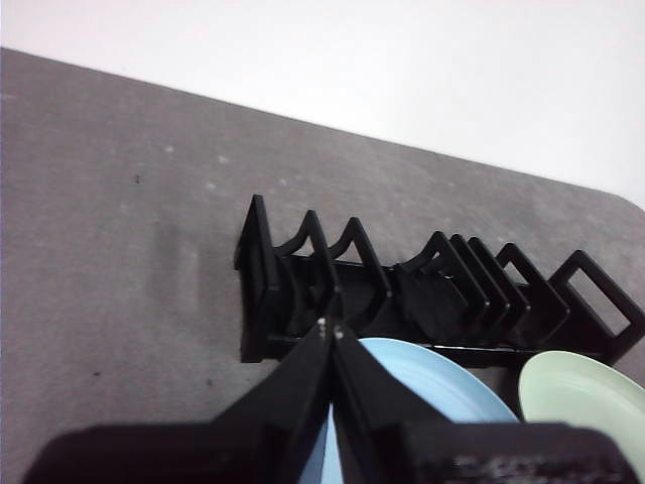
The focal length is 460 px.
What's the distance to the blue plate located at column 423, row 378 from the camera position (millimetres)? Maybe 384 millimetres.
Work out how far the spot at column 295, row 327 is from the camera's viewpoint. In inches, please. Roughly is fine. Estimated at 14 inches.
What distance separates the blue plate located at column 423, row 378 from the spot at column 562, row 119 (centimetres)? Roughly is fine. Just about 72 centimetres.
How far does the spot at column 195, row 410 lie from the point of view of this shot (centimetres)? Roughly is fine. Roughly 30 centimetres.
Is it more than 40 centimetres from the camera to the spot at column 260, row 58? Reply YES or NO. YES
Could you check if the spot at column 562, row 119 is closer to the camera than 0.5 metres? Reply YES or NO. NO
